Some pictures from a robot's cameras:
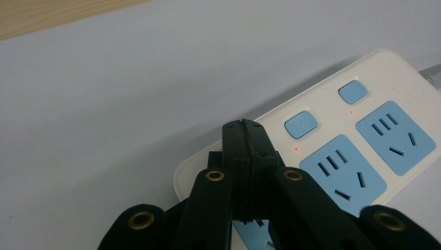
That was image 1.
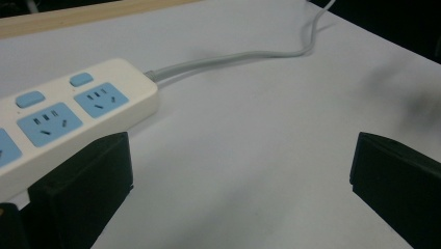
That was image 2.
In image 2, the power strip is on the left.
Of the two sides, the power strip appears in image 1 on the right.
